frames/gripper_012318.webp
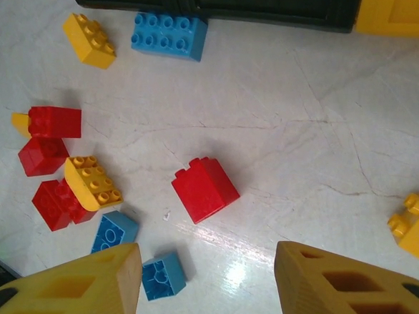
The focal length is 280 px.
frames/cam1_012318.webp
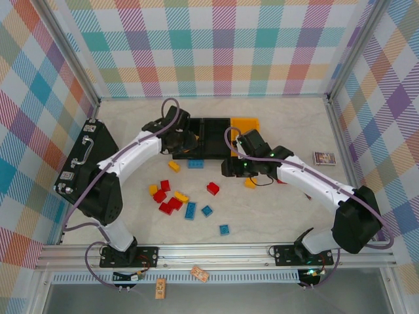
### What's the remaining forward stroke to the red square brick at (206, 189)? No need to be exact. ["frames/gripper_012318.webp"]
Approx. 108 millimetres.

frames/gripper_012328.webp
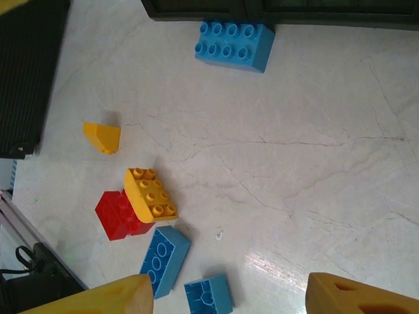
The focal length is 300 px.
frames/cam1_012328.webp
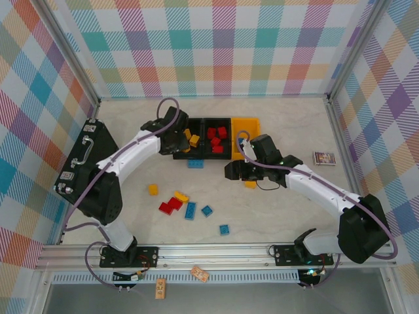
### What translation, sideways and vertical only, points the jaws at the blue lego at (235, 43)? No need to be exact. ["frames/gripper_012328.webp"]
7 millimetres right, 65 millimetres up.

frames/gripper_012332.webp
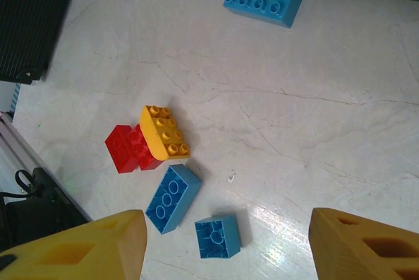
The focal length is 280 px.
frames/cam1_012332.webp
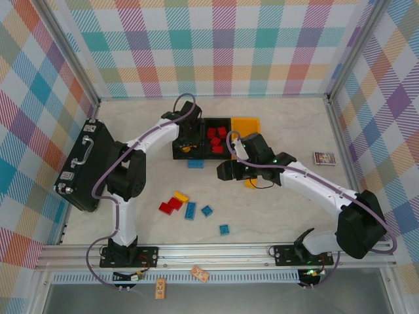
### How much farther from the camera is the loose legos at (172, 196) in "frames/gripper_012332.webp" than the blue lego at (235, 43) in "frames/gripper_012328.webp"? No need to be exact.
40 millimetres.

